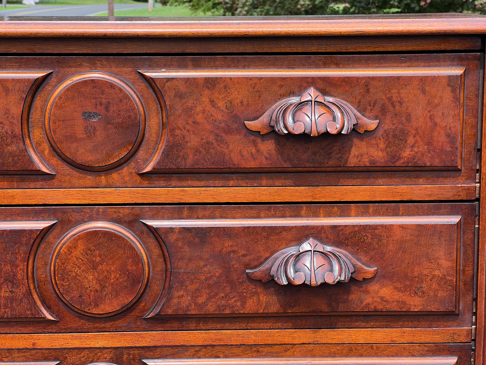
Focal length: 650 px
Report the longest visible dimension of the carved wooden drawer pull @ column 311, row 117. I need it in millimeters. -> Approx. 166 millimeters
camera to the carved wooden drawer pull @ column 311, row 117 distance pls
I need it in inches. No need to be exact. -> Approx. 31 inches
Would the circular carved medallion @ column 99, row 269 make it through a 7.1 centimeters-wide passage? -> Nope
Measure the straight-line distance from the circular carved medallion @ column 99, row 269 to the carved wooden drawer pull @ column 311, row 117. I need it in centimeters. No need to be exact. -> Approx. 33 centimeters
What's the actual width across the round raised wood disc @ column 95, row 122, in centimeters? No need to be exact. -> Approx. 12 centimeters
